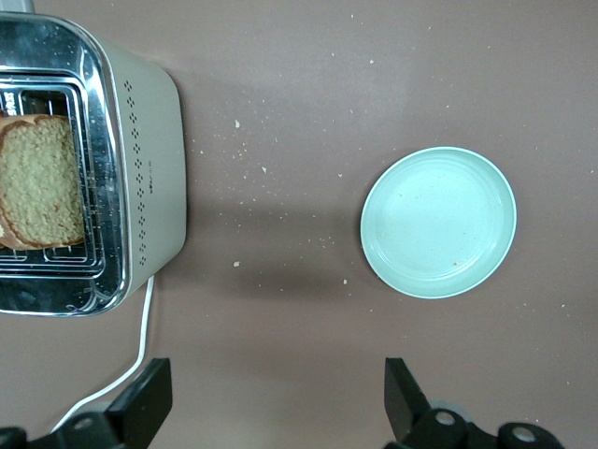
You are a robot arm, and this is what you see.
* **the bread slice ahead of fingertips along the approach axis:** 12.4 cm.
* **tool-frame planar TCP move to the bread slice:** 19.5 cm left, then 8.7 cm up.
